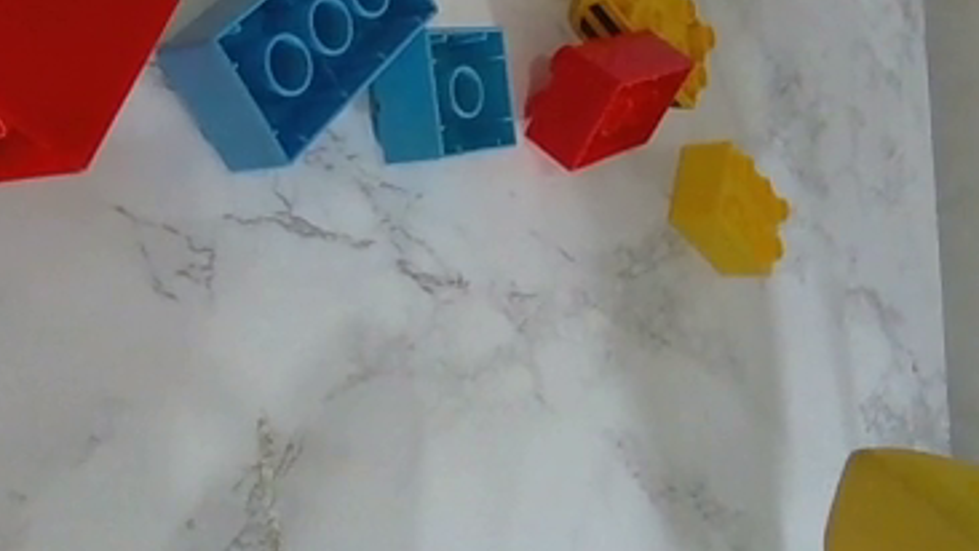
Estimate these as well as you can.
Operator: If the red brick near (22, 30) were nudged away from the picture's centre line, which way would it travel, left or right?
Robot: Left
Operator: In photo terms, if a rope tied to the red brick near (22, 30) is pulled leftwards, does the red brick near (22, 30) move away from the centre or toward the centre?
Robot: Away from the centre
Operator: If the gripper always grabs whichever remaining object is closest to the camera, would it grab the red brick near (22, 30) later than the small blue brick near (448, 94)?
Robot: No
Operator: To push the long blue brick near (303, 36) aside, should the gripper travel along the left or right part of the frame?
Robot: Left
